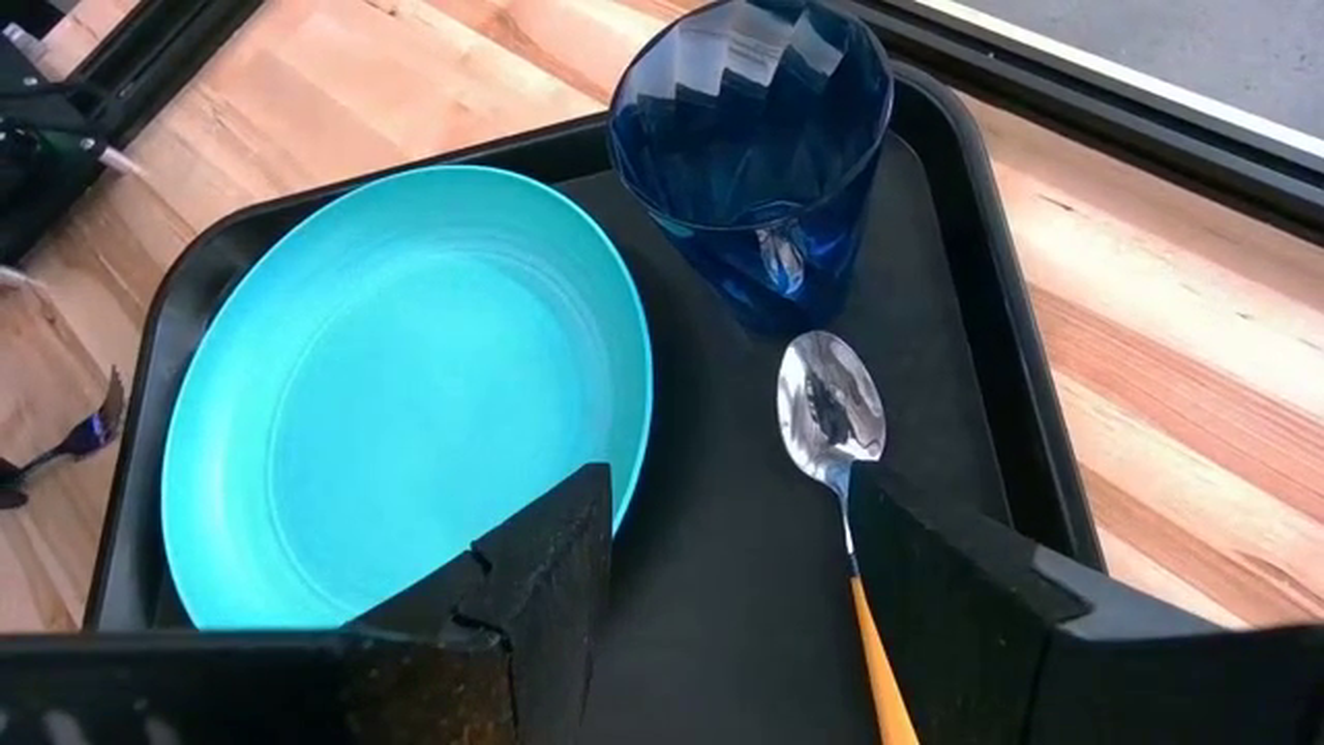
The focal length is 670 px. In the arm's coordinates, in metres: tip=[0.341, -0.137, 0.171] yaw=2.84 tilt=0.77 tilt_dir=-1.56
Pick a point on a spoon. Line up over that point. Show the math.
Spoon: pixel (830, 404)
Going straight down, the gripper lands at: (827, 571)
Gap right in the picture ≈ 0.008 m
Gap up in the picture ≈ 0.066 m
Picture right, in the arm's axes = (cos(yaw), sin(yaw)) = (cos(2.84), sin(2.84)) = (-0.955, 0.297)
Picture up, in the arm's axes = (-sin(yaw), cos(yaw)) = (-0.297, -0.955)
Move = gap right × picture right + gap up × picture up = 0.008 × (-0.955, 0.297) + 0.066 × (-0.297, -0.955) = (-0.027, -0.061) m
New position = tip + move = (0.341, -0.137) + (-0.027, -0.061) = (0.314, -0.198) m
Length of the move = √((-0.027)² + (-0.061)²) = 0.067 m
Lined up before moving (within 0.02 m)? 0.067 ≥ 0.02, so no
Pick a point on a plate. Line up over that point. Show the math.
Plate: pixel (420, 373)
Going straight down, the gripper lands at: (827, 571)
Gap right in the picture ≈ -0.198 m
Gap up in the picture ≈ 0.102 m
Picture right, in the arm's axes = (cos(yaw), sin(yaw)) = (cos(2.84), sin(2.84)) = (-0.955, 0.297)
Picture up, in the arm's axes = (-sin(yaw), cos(yaw)) = (-0.297, -0.955)
Move = gap right × picture right + gap up × picture up = -0.198 × (-0.955, 0.297) + 0.102 × (-0.297, -0.955) = (0.159, -0.156) m
New position = tip + move = (0.341, -0.137) + (0.159, -0.156) = (0.500, -0.293) m
Length of the move = √(0.159² + (-0.156)²) = 0.223 m
Lined up before moving (within 0.02 m)? 0.223 ≥ 0.02, so no
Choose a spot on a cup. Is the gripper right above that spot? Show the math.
Cup: pixel (751, 102)
Going straight down, the gripper lands at: (827, 571)
Gap right in the picture ≈ -0.007 m
Gap up in the picture ≈ 0.157 m
Picture right, in the arm's axes = (cos(yaw), sin(yaw)) = (cos(2.84), sin(2.84)) = (-0.955, 0.297)
Picture up, in the arm's axes = (-sin(yaw), cos(yaw)) = (-0.297, -0.955)
Move = gap right × picture right + gap up × picture up = -0.007 × (-0.955, 0.297) + 0.157 × (-0.297, -0.955) = (-0.040, -0.152) m
New position = tip + move = (0.341, -0.137) + (-0.040, -0.152) = (0.301, -0.289) m
Length of the move = √((-0.040)² + (-0.152)²) = 0.157 m
Lined up (within 0.02 m)? 0.157 ≥ 0.02, so no
